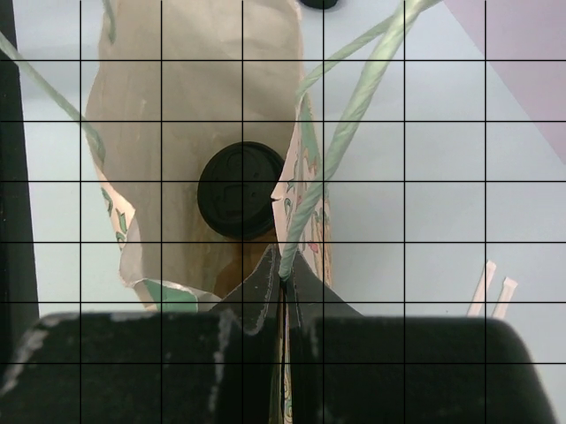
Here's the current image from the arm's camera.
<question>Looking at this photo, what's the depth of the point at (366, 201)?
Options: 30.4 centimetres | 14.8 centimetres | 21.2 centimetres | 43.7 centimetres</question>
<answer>43.7 centimetres</answer>
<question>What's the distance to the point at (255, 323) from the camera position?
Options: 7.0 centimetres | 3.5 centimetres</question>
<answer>7.0 centimetres</answer>
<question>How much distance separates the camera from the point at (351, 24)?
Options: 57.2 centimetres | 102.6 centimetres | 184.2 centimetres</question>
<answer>57.2 centimetres</answer>
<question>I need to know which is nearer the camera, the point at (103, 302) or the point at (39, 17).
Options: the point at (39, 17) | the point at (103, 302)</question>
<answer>the point at (103, 302)</answer>
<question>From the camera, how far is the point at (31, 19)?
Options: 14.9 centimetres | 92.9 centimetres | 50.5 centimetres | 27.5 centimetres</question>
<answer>50.5 centimetres</answer>
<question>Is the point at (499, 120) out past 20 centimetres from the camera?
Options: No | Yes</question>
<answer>Yes</answer>
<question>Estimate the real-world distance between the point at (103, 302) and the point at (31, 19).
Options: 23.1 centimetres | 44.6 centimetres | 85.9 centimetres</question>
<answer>44.6 centimetres</answer>
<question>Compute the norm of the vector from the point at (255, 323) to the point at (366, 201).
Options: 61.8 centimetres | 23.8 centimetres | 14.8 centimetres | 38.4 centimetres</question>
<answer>38.4 centimetres</answer>
